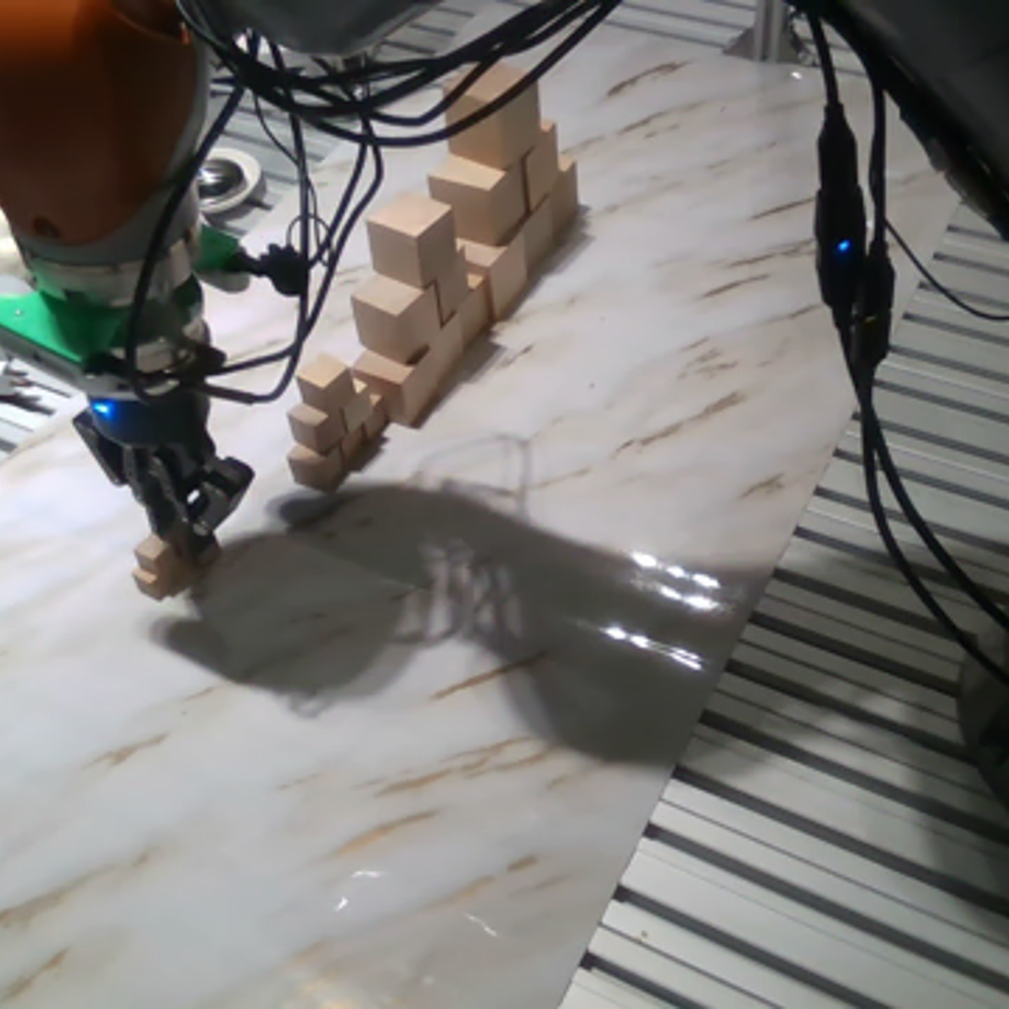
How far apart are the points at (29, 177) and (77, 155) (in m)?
0.032
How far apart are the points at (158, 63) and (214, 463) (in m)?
0.287
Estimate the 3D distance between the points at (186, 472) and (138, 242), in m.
0.200
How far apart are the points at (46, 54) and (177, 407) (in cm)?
26.3
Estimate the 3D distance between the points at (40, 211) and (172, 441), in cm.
20.5
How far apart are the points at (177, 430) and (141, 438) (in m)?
0.023
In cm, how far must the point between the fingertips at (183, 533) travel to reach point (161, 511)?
2.3
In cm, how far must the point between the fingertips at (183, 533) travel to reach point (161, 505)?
2.6
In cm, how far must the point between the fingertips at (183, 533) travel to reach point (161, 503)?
2.8
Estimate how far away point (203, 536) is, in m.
0.916
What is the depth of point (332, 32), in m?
0.570
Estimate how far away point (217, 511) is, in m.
0.871
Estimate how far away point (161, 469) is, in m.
0.859
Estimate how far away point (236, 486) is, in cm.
86.5
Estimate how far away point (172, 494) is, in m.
0.878
